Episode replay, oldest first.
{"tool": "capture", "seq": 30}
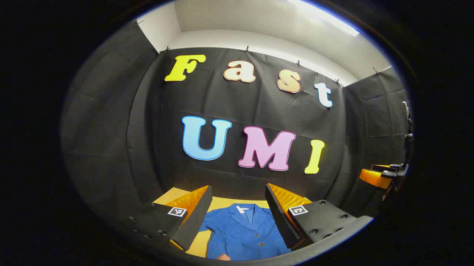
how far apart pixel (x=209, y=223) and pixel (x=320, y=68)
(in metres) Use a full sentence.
The actual distance between pixel (x=209, y=223) and pixel (x=320, y=68) is close to 1.728m.
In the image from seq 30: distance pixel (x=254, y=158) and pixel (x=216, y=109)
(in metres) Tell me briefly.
The distance separating pixel (x=254, y=158) and pixel (x=216, y=109) is roughly 0.455m.
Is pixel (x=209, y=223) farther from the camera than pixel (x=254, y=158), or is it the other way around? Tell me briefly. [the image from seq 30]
For pixel (x=209, y=223) versus pixel (x=254, y=158), the deeper object is pixel (x=254, y=158).
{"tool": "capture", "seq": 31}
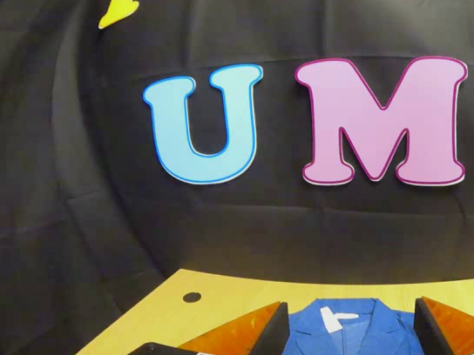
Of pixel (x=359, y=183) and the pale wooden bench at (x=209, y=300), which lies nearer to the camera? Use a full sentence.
Between pixel (x=359, y=183) and the pale wooden bench at (x=209, y=300), the lens is nearest to pixel (x=359, y=183).
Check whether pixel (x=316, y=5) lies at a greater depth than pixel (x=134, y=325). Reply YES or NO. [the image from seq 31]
NO
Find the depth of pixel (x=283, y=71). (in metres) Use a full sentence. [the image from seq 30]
From where the picture was taken, pixel (x=283, y=71) is about 0.805m away.
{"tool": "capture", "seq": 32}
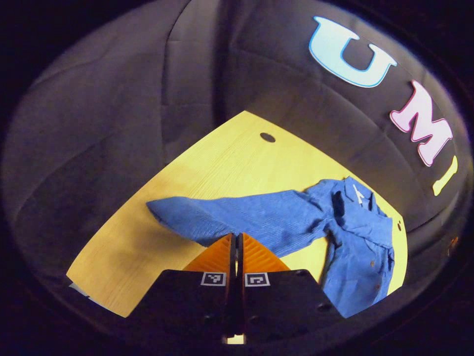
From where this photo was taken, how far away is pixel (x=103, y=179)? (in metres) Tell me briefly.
Pixel (x=103, y=179) has a depth from the camera of 0.456m.
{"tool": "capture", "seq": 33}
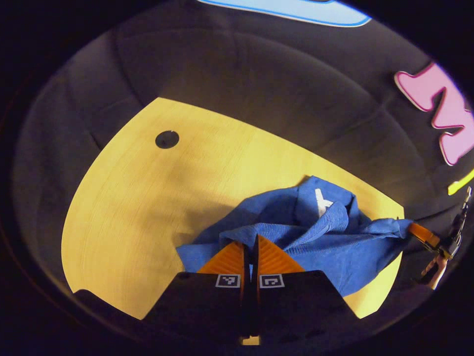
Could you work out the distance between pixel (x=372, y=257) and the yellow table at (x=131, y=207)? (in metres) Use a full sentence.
Measured in 3D, the distance from pixel (x=372, y=257) to the yellow table at (x=131, y=207) is 0.616m.
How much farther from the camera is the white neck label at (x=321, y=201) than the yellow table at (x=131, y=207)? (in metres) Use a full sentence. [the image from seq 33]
Along the optical axis, the white neck label at (x=321, y=201) is offset behind the yellow table at (x=131, y=207) by 0.080m.
